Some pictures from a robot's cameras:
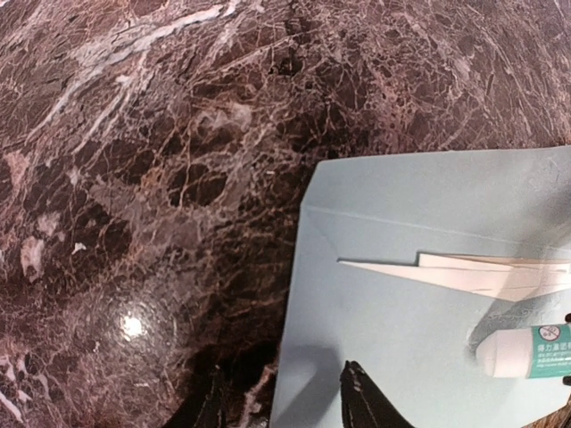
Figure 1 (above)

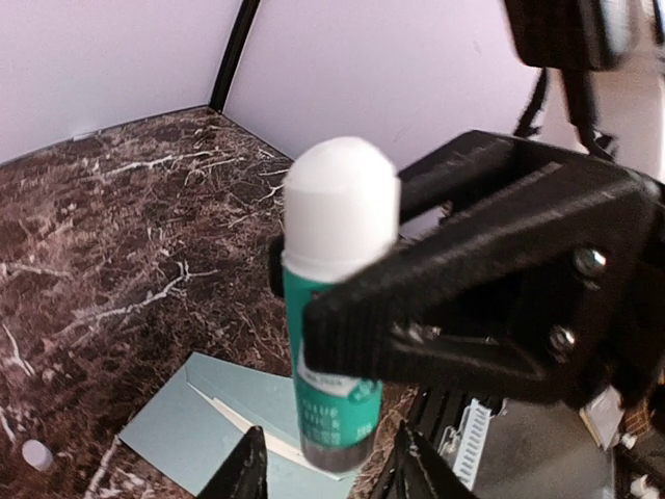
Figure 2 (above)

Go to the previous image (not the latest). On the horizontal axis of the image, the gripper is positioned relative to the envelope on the left.
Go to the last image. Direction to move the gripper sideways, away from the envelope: right.
